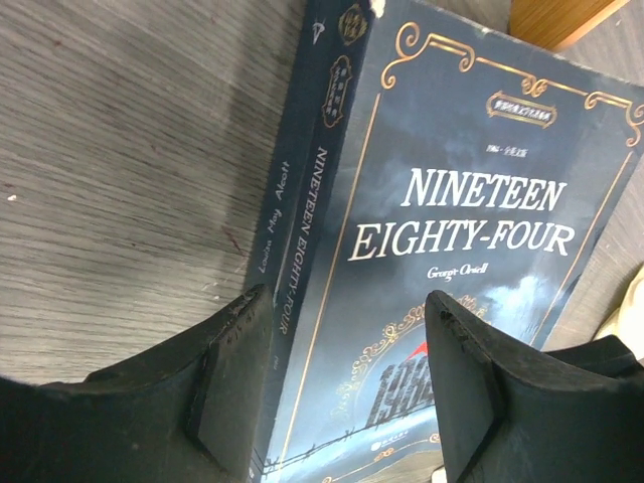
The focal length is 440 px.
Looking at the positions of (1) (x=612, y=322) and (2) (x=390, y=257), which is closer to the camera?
(2) (x=390, y=257)

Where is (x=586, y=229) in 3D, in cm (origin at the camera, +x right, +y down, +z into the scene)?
(13.1, -0.6, 20.5)

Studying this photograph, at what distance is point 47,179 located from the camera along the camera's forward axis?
0.120m

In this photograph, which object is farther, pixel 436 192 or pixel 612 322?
pixel 612 322

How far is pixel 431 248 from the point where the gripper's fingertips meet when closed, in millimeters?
36

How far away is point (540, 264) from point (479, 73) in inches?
4.35

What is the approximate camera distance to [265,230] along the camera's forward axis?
15.7 cm

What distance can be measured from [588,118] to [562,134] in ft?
0.048

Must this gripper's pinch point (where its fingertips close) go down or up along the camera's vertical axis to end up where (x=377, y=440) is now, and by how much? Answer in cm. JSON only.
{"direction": "down", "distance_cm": 7.8}

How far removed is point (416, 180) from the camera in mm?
136

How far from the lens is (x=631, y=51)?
0.251 meters

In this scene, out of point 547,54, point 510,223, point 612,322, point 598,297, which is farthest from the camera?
point 612,322

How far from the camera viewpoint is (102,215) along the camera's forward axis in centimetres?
13.2

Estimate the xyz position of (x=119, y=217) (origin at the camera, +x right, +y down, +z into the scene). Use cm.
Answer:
(-6.0, -0.7, 13.5)

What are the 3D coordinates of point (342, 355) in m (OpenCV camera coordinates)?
(0.008, 0.042, 0.161)

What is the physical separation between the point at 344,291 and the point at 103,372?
80mm

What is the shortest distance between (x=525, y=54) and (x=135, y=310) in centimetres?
15.4

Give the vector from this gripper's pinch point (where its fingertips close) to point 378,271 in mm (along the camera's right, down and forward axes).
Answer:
(11, -9, -1)

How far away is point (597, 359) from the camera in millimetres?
252

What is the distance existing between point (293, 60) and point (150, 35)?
0.043m

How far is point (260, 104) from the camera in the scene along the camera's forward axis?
14.1cm

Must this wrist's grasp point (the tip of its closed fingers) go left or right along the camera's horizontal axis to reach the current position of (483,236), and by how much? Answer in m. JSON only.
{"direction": "right", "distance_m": 0.055}

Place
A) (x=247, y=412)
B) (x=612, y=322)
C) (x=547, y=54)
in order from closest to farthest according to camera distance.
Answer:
(x=247, y=412) < (x=547, y=54) < (x=612, y=322)

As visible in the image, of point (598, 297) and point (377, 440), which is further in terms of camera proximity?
point (598, 297)

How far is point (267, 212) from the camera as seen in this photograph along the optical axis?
155 millimetres

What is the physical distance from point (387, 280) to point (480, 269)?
0.165 feet

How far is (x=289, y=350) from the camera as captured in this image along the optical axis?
0.146m
